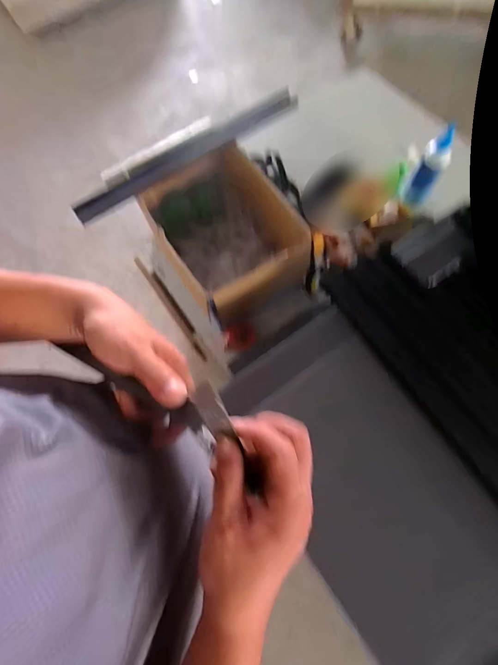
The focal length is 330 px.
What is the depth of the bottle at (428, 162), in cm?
76.8
